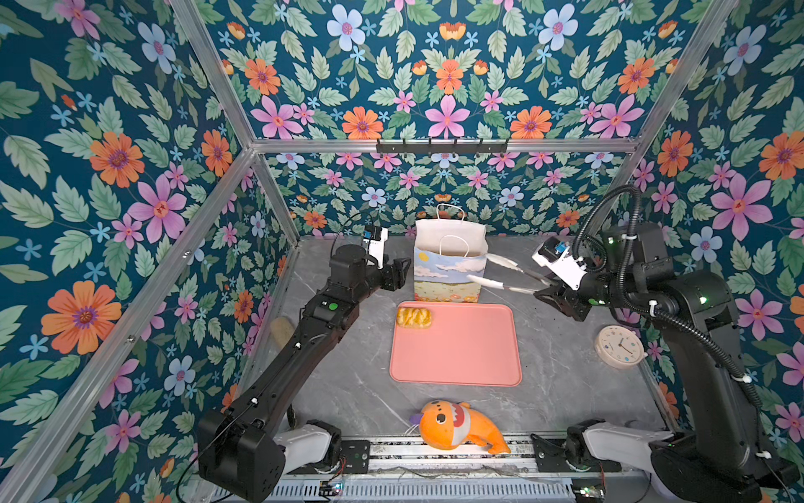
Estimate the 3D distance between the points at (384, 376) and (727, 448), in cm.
71.8
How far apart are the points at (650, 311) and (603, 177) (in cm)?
83.3
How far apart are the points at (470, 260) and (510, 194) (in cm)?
42.1
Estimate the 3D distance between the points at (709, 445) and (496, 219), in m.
0.918
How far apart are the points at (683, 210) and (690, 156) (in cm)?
13.6
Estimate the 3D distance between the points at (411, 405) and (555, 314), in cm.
55.3
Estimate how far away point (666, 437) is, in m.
0.488
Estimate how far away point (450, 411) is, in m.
0.743
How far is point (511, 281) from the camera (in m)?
1.097
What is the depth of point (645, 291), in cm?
40.4
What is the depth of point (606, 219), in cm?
115.1
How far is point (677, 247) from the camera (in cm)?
83.3
